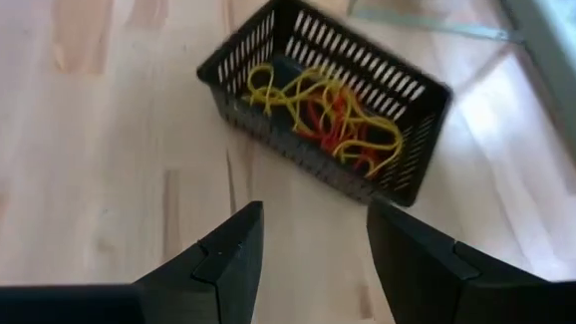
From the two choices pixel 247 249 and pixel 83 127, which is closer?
pixel 247 249

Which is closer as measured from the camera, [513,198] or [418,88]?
[418,88]

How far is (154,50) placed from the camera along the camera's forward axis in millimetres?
264

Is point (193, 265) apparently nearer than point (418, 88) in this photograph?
Yes

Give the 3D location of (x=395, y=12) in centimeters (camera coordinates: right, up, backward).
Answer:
(11.9, 16.6, -35.6)

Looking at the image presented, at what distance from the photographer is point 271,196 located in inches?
9.22

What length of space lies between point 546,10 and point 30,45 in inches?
12.56

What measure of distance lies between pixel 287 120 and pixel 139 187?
0.390ft

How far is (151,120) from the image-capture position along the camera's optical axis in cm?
23.8

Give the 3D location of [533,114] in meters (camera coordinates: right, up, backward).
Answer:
(0.259, 0.050, -0.333)

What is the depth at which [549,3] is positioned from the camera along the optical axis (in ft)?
0.436

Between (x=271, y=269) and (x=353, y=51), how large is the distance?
17.6cm

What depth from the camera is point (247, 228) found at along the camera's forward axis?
0.270 feet

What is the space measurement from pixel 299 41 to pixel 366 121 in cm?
8.7

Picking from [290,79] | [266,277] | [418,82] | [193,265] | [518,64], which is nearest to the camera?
[193,265]

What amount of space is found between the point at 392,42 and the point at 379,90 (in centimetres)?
9.7

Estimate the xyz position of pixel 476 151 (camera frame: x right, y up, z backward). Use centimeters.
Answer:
(17.5, 1.0, -29.5)

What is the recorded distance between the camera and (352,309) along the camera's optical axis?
21.4 centimetres

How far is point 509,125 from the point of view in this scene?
12.53 inches

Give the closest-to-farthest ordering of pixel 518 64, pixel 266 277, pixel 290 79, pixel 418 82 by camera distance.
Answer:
pixel 266 277, pixel 418 82, pixel 290 79, pixel 518 64

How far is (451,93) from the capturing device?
23.8cm

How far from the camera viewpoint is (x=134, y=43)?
26.3 centimetres

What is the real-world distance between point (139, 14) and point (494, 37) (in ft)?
1.268
